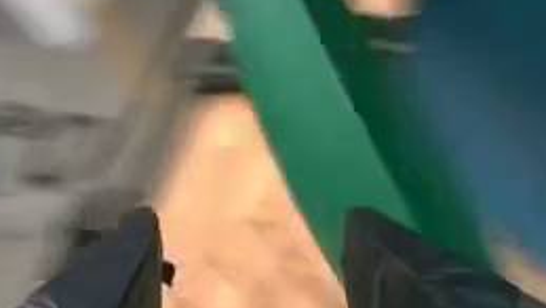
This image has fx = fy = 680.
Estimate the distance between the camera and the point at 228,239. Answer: The camera is 61.9 centimetres from the point at 228,239.
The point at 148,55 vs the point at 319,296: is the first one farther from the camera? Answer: Yes.
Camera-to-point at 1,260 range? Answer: The camera is 196.4 centimetres from the point at 1,260.
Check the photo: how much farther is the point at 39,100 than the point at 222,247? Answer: The point at 39,100 is 190.4 centimetres farther back.
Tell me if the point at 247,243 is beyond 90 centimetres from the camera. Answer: No.
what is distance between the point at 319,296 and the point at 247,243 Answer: I get 9.1 centimetres.
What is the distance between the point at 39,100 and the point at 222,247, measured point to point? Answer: About 210.4 centimetres, straight-line.
